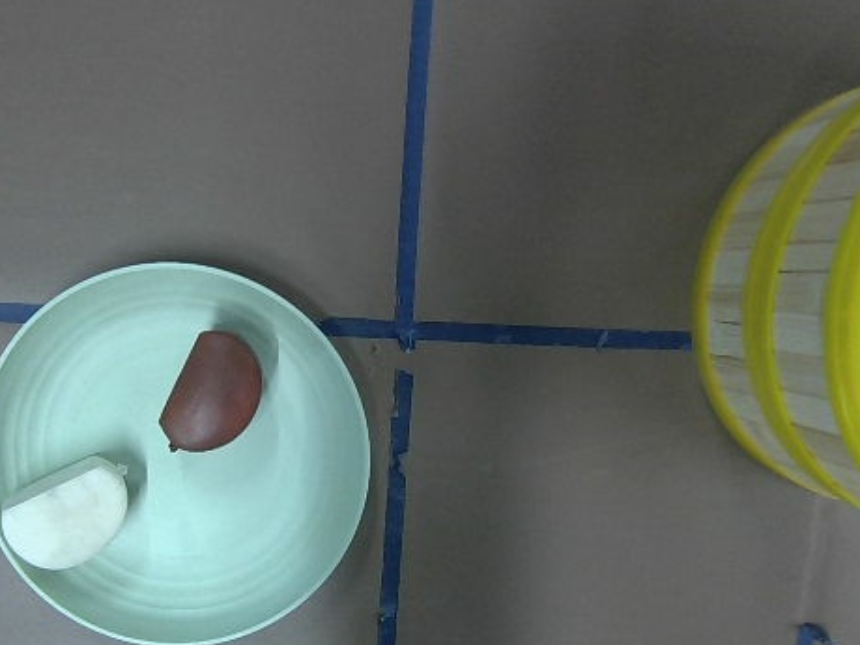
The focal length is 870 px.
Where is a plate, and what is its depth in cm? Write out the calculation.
Pixel: (273, 543)
Opposite edges: (33, 316), (312, 595)
Span in pixels = √((312 − 33)² + (595 − 316)²) = 395 px
Physical span ≈ 20.2 cm
Depth = focal length × physical span ÷ span in pixels = 870 × 20.2 ÷ 395 = 44.5 cm
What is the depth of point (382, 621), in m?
0.490
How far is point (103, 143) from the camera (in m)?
0.440
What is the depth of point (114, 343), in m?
0.452
